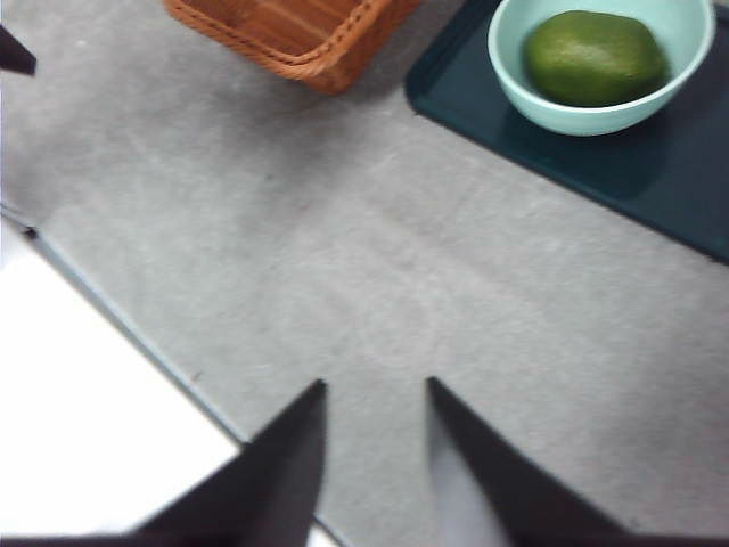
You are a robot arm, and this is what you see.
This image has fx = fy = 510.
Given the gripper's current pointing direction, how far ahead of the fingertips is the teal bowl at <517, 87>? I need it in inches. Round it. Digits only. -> 8
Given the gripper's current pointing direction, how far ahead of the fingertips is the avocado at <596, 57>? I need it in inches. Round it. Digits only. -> 9
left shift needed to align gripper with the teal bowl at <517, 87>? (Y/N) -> N
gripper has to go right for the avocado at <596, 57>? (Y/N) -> Y
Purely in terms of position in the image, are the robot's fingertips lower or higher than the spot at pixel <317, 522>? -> higher
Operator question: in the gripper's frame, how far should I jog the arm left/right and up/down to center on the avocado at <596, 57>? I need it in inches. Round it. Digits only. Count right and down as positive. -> 5, -3
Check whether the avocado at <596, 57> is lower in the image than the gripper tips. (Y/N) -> N
